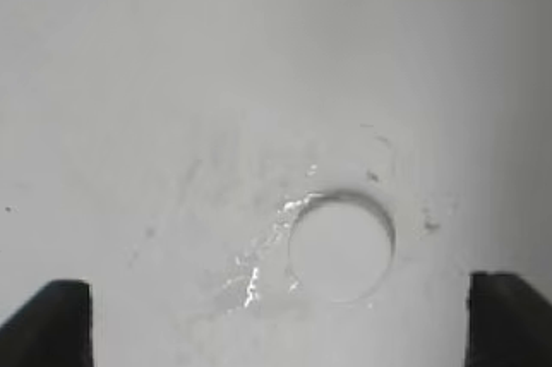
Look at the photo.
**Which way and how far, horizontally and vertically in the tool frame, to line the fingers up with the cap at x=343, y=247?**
To line the gripper up with the cap at x=343, y=247 in its own frame, it should move 3 centimeters to the right and 9 centimeters down.

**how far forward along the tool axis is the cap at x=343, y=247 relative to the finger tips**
About 18 centimeters.

